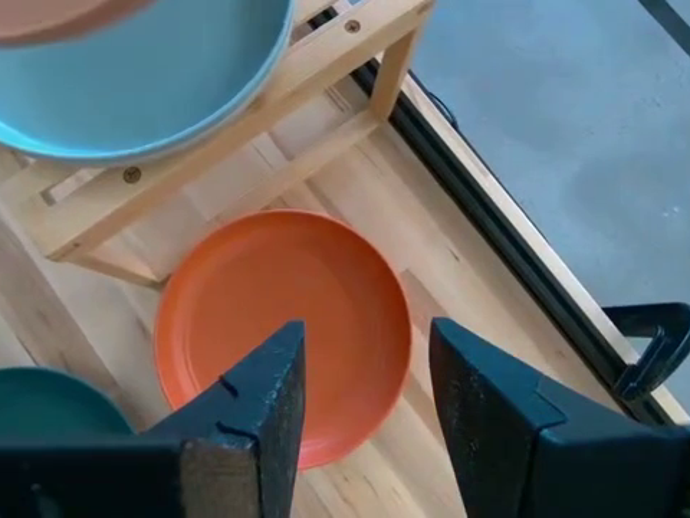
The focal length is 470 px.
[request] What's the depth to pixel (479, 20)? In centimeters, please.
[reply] 141.9 cm.
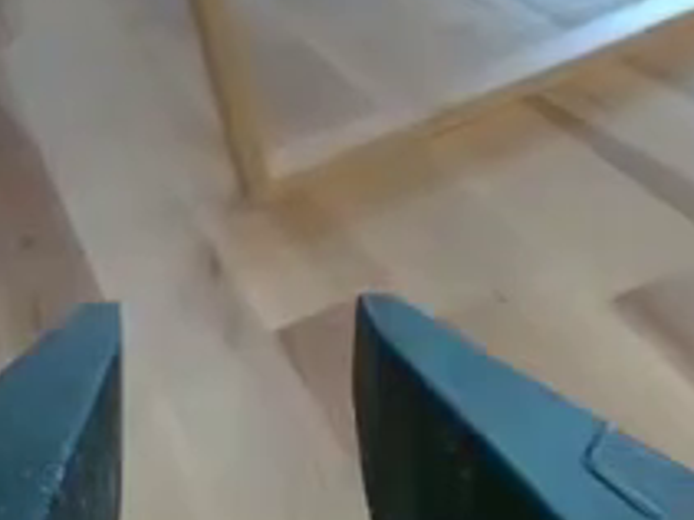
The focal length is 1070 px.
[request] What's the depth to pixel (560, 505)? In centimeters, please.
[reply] 7.0 cm.
